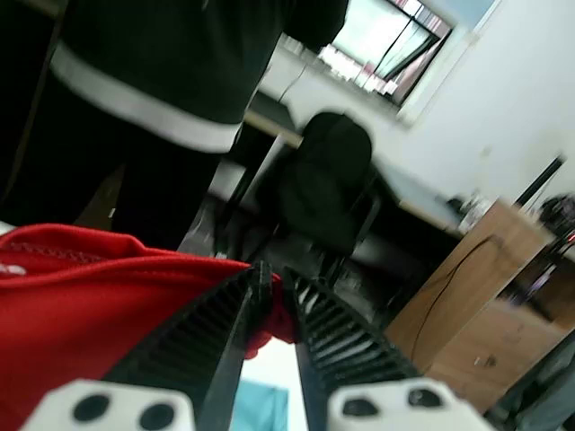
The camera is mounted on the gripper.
[request] Distance of point [424, 100] from the lens?
[reply] 1.85 m.
[request] What is the Euclidean distance between point [520, 140] and point [345, 38]?
[reply] 0.96 m.
[request] Tell me if point [410, 172] is nearer to the camera than 1 m. (Y/N)
[reply] N.
[request] What depth does the camera see point [333, 126] at?
[reply] 1.75 m.
[request] Need depth of point [374, 52] from the camera.
[reply] 1.77 m.
[request] What is the distance between point [410, 172] and point [374, 52], measured point to point?
[reply] 0.60 m.
[request] How far is it from point [426, 81] over to point [424, 100]?
[reply] 0.08 m.
